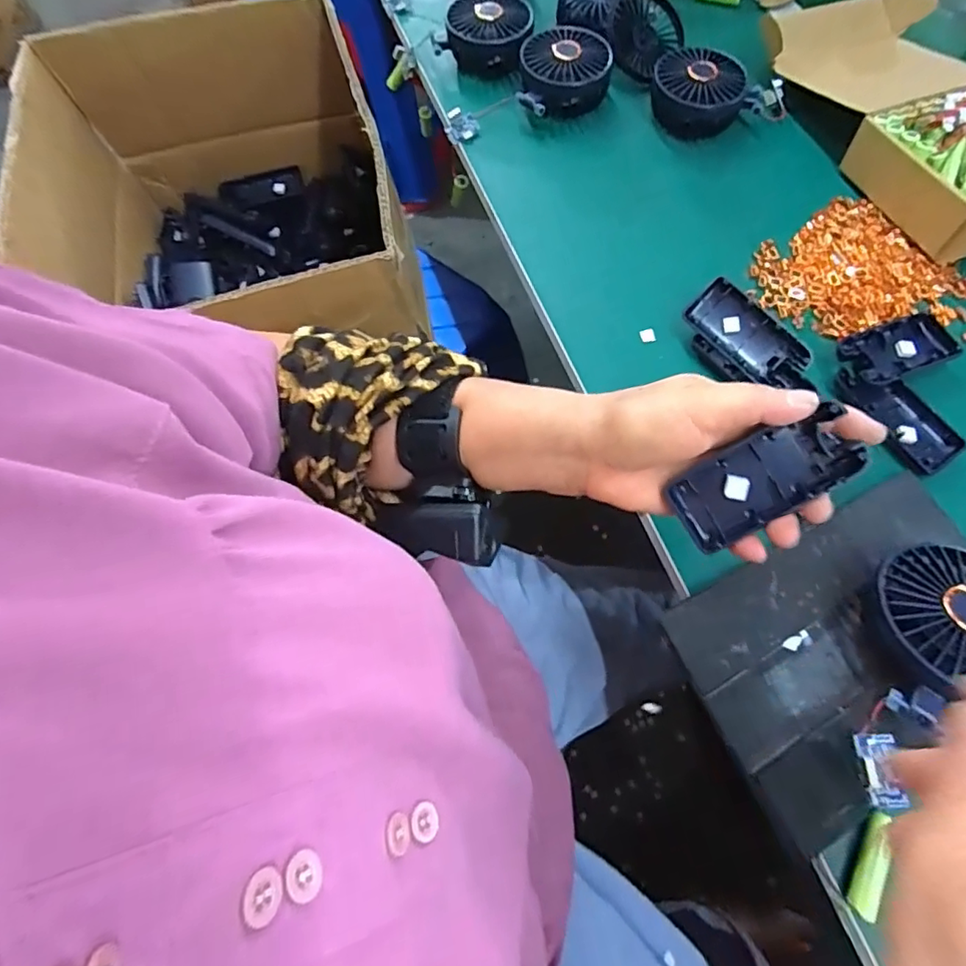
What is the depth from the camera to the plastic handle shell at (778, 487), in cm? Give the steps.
Edge pixels: (669, 507), (846, 411)
Physical size parallel to the image plane ≈ 10.3 cm
Apparent size = √((846 - 669)² + (507 - 411)²) = 201 px
Focal length ≈ 570 px
Depth = focal length · physical size / apparent size = 570 · 10.3 / 201 = 29.2 cm
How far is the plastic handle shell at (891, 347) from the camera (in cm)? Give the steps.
Edge pixels: (840, 375), (952, 336)
Physical size parallel to the image plane ≈ 9.0 cm
Apparent size = √((952 - 840)² + (375 - 336)²) = 119 px
Depth = focal length · physical size / apparent size = 570 · 9.0 / 119 = 43.1 cm
